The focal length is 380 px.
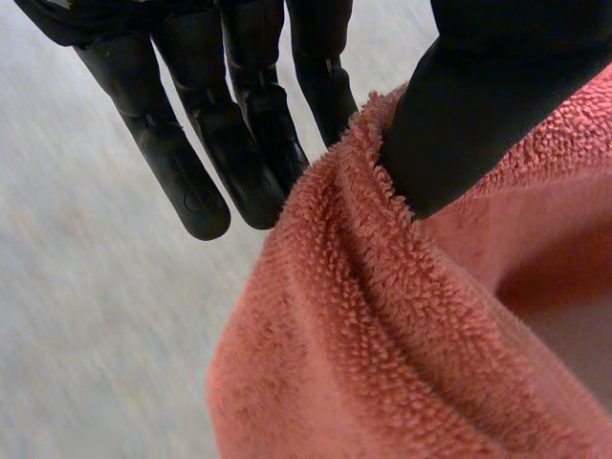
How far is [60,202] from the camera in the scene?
20.37 inches

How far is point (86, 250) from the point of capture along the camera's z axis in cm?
51.9

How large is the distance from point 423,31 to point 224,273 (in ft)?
2.016

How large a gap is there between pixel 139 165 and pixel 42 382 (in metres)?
0.317

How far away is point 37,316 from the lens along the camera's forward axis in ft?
1.611

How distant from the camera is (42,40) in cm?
53.9

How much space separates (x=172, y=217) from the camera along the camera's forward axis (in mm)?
559

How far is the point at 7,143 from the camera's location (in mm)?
508

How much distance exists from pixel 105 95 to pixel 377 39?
0.489 metres

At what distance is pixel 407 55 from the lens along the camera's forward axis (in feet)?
2.388

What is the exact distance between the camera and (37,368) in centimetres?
48.3

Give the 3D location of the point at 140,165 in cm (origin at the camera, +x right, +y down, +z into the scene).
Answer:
(-24.8, -9.9, 55.5)

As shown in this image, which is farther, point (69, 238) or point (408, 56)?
point (408, 56)

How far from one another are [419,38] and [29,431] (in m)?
0.902

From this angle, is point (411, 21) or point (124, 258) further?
point (411, 21)

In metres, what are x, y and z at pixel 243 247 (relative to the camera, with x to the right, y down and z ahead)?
(-0.099, 0.022, 0.584)

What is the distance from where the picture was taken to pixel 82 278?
0.513m

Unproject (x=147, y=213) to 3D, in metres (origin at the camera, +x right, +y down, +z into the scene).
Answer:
(-0.234, -0.028, 0.549)

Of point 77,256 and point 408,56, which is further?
point 408,56

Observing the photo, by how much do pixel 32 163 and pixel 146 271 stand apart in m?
0.212

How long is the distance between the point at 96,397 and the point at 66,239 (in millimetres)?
217
